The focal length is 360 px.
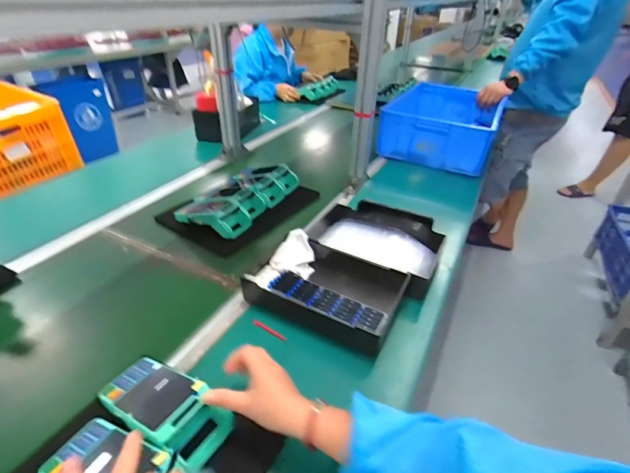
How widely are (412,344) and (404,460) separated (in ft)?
1.08

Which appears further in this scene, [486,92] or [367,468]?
[486,92]

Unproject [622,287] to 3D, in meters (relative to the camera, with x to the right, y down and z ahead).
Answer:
(1.210, 0.200, 1.414)

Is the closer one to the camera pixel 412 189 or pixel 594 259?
pixel 412 189

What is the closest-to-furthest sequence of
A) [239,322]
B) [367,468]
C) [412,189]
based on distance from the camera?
[367,468] < [239,322] < [412,189]

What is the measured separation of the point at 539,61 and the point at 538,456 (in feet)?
4.89

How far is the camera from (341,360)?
57.3cm

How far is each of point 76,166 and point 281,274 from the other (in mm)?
1411

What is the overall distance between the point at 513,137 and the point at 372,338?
139.5 cm

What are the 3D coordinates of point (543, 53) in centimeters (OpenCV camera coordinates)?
(82.7, -66.4, 130.0)

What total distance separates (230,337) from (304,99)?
141.5 cm

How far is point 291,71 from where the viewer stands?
72.52 inches

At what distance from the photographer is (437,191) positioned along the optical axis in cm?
115.0

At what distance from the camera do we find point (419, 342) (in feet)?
2.13

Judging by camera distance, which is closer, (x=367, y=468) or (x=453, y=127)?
(x=367, y=468)

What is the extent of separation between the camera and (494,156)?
1575mm

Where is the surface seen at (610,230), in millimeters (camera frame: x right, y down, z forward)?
(1283, -27, 1559)

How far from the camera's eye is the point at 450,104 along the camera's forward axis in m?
1.43

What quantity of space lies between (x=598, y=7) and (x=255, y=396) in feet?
4.81

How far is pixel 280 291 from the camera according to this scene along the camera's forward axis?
2.017ft

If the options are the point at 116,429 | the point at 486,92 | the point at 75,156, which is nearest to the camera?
the point at 116,429

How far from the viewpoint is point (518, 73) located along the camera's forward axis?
127.2 centimetres

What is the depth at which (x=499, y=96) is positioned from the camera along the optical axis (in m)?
1.31
